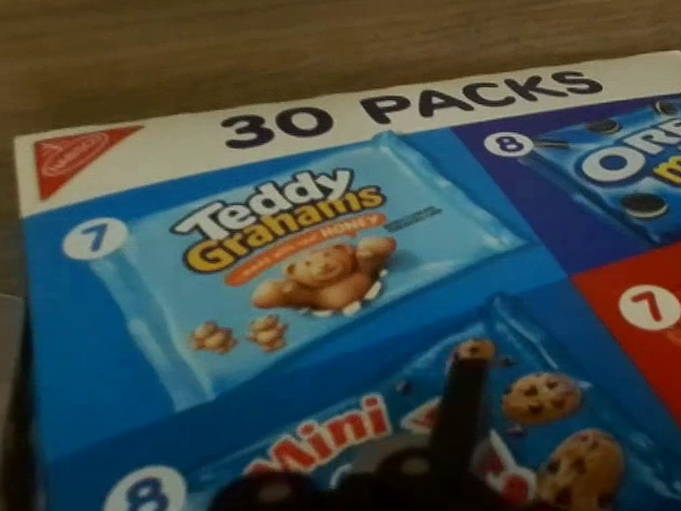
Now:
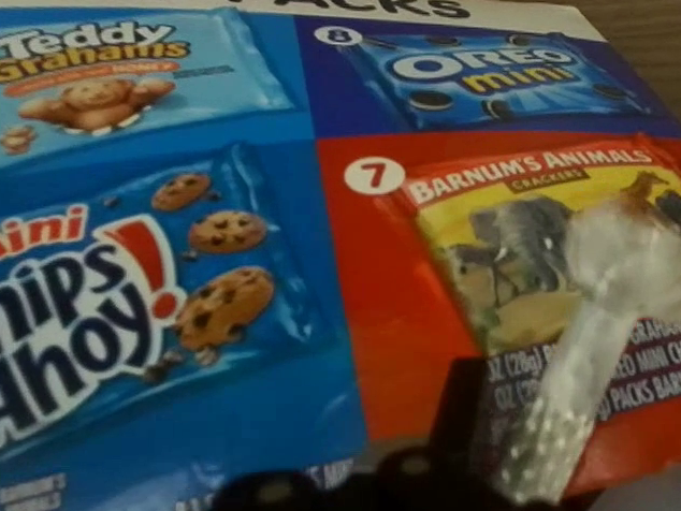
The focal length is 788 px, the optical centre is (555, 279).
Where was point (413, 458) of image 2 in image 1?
on the gripper
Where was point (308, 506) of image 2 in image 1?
on the gripper
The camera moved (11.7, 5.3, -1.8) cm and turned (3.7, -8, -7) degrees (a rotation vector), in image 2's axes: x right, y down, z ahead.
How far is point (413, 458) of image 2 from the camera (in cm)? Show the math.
Match in image 1: it moves with the camera, so can't triangulate
Estimated depth ≈ 11.6 cm
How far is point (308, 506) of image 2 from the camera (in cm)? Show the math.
Match in image 1: it moves with the camera, so can't triangulate
Estimated depth ≈ 10.5 cm
